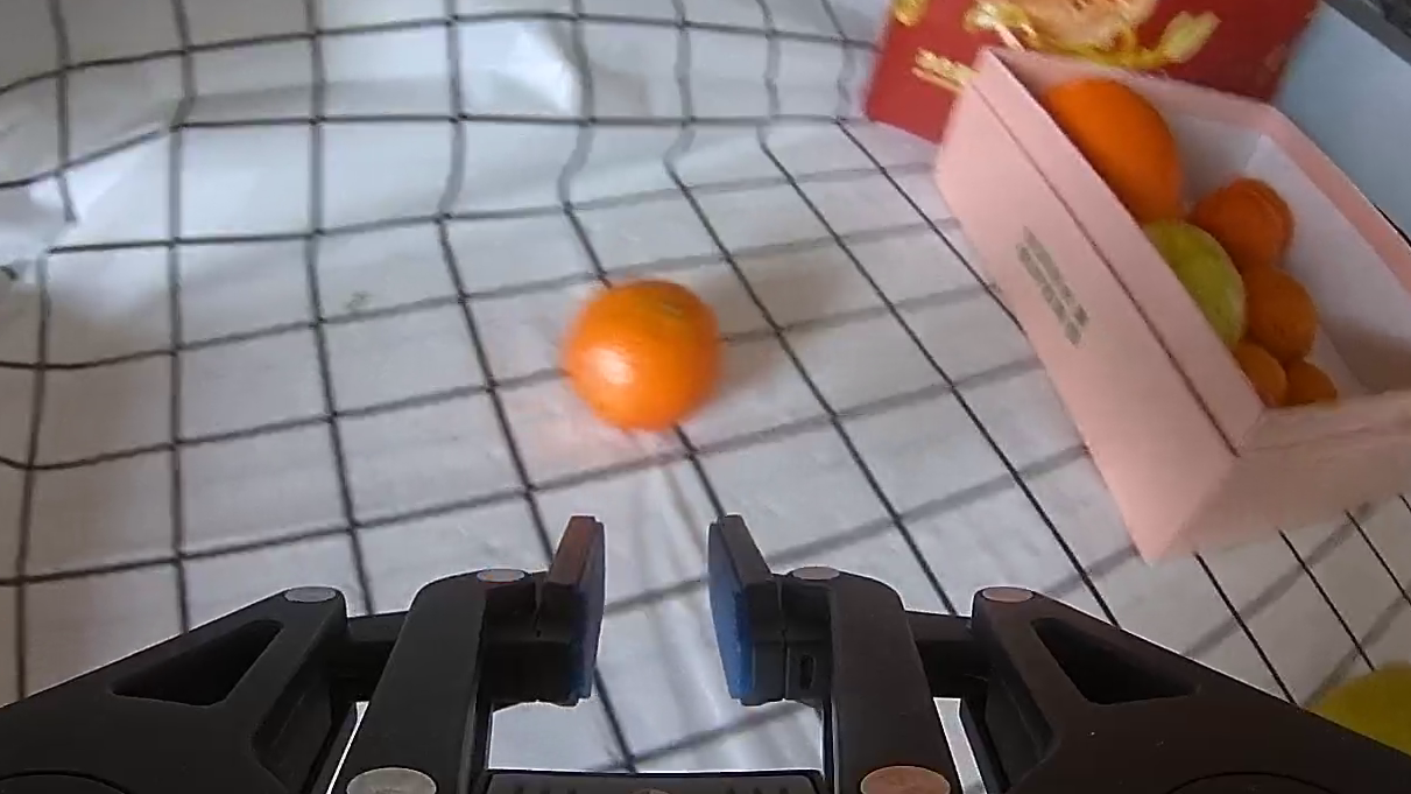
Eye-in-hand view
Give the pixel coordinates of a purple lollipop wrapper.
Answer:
No purple lollipop wrapper in view, so I can't say.
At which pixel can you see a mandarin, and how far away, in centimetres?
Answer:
(642, 355), 23.3 centimeters
